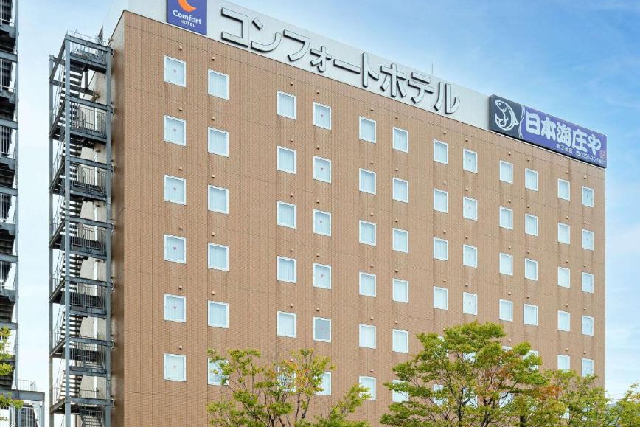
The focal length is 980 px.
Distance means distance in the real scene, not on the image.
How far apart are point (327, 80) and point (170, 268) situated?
17222mm

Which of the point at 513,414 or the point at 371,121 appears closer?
the point at 513,414

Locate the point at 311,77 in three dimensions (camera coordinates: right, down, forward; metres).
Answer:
(-0.54, -8.69, 62.67)

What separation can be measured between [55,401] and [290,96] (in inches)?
902

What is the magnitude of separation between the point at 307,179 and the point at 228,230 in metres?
6.85

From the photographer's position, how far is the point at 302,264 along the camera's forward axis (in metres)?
59.9

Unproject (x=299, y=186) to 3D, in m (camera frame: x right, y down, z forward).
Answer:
(-1.25, -1.64, 60.71)

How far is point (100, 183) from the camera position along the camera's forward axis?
5600 centimetres

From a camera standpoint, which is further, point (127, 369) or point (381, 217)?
point (381, 217)

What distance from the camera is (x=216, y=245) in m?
56.3

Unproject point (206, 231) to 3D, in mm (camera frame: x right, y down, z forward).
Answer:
(-6457, 1009, 56154)

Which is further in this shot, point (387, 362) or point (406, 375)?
point (387, 362)

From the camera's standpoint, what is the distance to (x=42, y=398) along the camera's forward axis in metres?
48.8

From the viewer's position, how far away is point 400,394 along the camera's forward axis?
6273 cm

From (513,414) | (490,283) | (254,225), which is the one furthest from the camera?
(490,283)

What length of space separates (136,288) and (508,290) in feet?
97.8

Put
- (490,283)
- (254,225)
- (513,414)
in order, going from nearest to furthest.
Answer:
(513,414) < (254,225) < (490,283)

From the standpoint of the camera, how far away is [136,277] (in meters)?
52.9

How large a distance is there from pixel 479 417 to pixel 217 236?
59.6ft

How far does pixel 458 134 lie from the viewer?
231 ft

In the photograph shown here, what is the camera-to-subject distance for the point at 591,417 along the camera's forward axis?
200 ft

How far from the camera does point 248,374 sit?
4732 cm

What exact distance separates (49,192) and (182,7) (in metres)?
13.4
